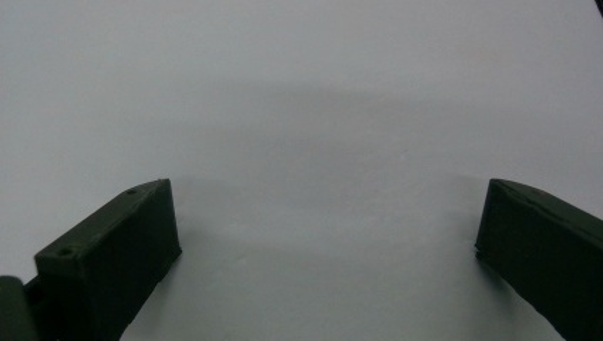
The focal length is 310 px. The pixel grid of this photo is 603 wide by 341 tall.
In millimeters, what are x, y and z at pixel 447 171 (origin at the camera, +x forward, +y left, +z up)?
(109, -52, 0)

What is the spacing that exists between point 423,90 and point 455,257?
0.067 meters

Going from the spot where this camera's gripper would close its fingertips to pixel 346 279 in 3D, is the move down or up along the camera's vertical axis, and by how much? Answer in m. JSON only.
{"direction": "down", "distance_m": 0.027}

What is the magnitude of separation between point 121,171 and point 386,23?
129mm

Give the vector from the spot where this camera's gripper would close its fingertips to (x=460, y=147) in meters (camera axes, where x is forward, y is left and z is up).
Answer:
(0.001, -0.050, 0.015)

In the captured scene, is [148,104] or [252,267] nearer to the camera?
[252,267]

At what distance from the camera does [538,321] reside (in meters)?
0.078

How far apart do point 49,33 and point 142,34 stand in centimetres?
4.3

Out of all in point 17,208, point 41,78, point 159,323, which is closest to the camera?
point 159,323

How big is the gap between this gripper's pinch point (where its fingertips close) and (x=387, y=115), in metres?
0.038

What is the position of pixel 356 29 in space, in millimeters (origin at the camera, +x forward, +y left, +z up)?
(141, -25, 65)

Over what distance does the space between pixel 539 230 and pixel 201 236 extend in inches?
3.47

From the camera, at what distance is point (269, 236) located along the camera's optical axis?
99mm

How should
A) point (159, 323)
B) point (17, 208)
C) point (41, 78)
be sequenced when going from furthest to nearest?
point (41, 78) > point (17, 208) > point (159, 323)

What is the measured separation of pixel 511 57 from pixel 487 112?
3.5 centimetres

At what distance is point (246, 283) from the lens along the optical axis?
0.306ft

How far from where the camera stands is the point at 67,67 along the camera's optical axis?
0.132 meters

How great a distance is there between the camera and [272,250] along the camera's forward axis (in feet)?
0.320

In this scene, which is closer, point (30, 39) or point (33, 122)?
point (33, 122)

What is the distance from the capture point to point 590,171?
10.9 cm

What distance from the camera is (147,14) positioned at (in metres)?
0.147

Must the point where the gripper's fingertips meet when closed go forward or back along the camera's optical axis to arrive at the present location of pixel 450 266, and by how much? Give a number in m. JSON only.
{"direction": "back", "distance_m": 0.019}

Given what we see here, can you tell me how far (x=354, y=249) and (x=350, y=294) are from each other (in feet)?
0.045

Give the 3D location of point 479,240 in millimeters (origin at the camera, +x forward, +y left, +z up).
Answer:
(84, -49, -19)

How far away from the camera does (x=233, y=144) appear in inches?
4.51

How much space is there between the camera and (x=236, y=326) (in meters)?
0.089

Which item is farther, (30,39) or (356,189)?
(30,39)
